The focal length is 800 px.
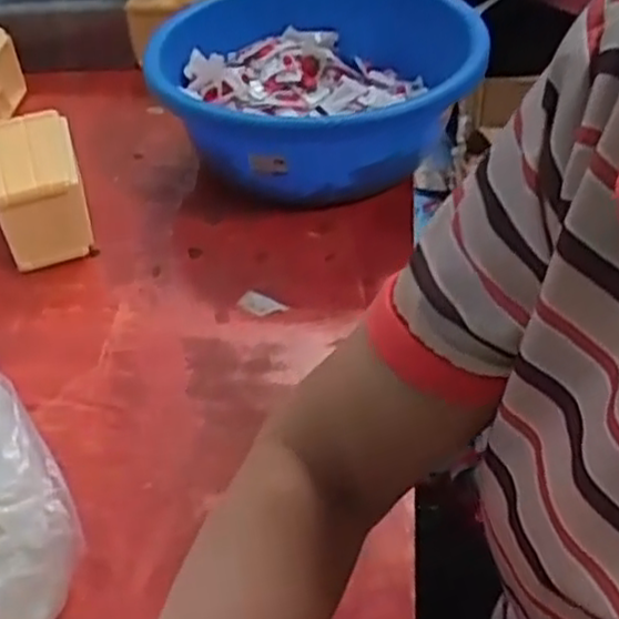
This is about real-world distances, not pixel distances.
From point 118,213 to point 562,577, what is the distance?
0.595 m

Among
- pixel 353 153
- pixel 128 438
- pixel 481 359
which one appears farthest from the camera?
pixel 353 153

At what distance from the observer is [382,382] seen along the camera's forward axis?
1.243ft

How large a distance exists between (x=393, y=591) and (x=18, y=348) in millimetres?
363

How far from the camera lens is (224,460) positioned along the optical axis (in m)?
0.564

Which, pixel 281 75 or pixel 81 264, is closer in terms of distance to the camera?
pixel 81 264

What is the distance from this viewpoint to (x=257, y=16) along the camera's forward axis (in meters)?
0.881

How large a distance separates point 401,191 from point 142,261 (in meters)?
0.253

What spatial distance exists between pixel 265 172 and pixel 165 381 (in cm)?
22.9

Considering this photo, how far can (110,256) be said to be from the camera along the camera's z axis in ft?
2.402

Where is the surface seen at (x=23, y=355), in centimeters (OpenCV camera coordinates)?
(-23.3, 3.8, 63.9)

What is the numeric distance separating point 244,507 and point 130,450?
0.793 feet

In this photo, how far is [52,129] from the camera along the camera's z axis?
2.548 feet

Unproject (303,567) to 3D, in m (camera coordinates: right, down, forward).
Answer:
(-0.003, 0.112, 0.339)

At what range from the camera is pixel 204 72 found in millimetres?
849

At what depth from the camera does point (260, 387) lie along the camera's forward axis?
607 millimetres

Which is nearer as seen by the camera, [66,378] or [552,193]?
[552,193]

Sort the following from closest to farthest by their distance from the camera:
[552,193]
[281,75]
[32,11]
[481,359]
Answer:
[552,193] < [481,359] < [281,75] < [32,11]

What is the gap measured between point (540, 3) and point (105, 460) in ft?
3.401

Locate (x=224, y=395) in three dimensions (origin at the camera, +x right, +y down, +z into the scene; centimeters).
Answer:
(-6.5, 6.6, 60.4)

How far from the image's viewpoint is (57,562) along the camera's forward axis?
45.0 cm

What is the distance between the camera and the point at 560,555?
0.305 meters

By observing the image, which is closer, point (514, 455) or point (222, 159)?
point (514, 455)
